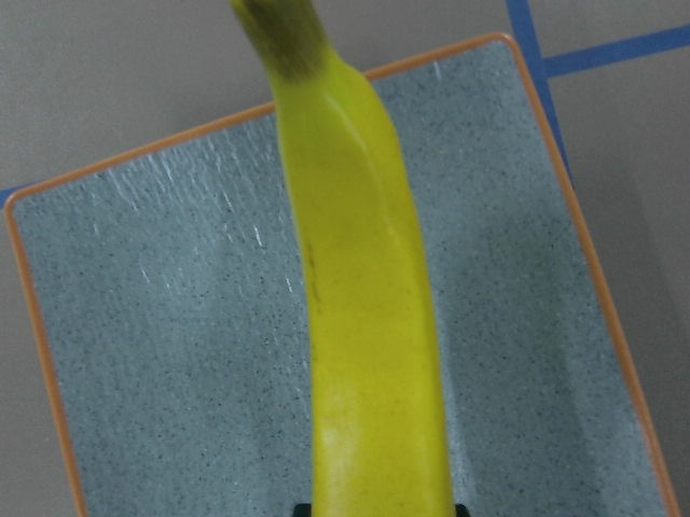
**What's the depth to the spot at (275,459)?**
~0.193 metres.

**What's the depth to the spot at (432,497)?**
~0.130 metres.

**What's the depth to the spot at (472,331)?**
~0.192 metres.

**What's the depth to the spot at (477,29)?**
~0.247 metres.

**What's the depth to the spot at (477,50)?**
~0.183 metres.

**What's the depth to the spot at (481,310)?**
~0.191 metres.

